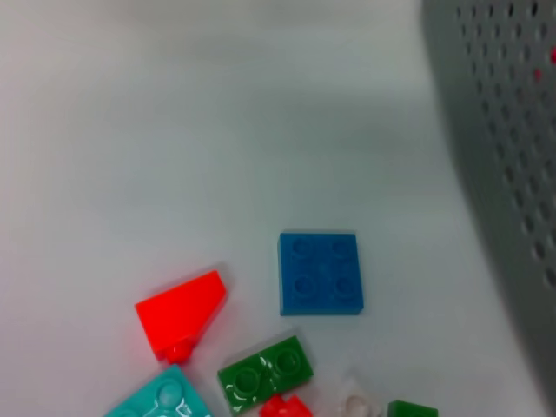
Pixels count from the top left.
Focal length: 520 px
Q: Is it true that the teal block @ (168,395) is anywhere but the left half of the image?
A: No.
Q: With col = 1 - int(2 * x / width), which index would the teal block @ (168,395) get, column 0 or column 1?
A: Column 1.
Q: If the small red block @ (175,317) were nudged away from the picture's centre line, which way would it travel, left or right?
A: Left.
